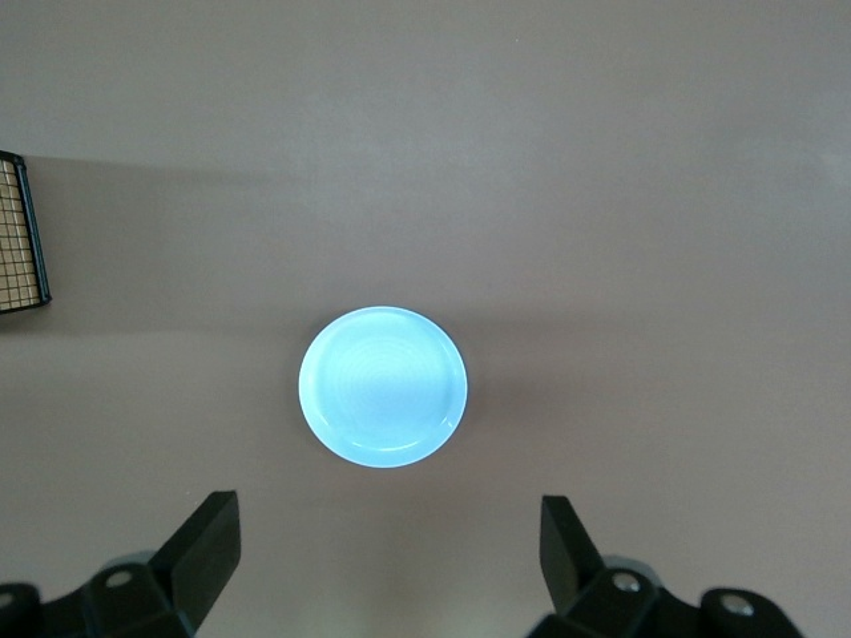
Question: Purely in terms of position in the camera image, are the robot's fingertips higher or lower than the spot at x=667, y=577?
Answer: higher

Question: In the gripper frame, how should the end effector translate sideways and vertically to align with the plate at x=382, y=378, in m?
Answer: left by 0.038 m, then down by 0.053 m

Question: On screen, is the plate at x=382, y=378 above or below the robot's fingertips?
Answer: above

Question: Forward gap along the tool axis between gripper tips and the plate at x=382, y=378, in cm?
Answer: approx. 41.6 cm

